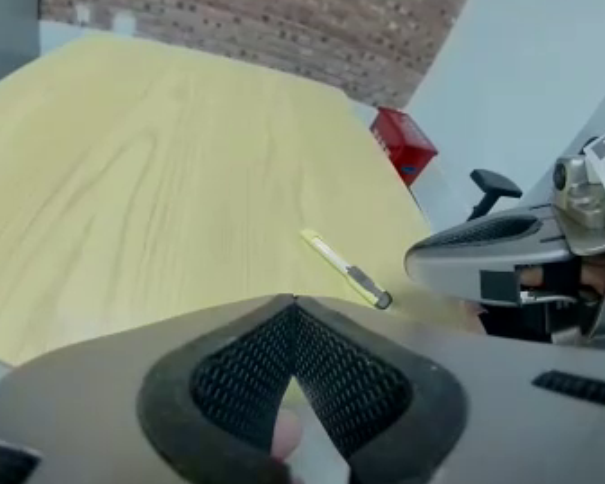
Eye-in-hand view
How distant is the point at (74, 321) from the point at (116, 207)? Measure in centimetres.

9.3 cm

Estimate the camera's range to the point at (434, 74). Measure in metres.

1.449 m

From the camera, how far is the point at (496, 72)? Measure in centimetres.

103.7 cm

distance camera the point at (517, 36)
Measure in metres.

0.876 m

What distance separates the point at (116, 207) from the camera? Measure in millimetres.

191 mm

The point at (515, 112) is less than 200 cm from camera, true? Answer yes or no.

yes

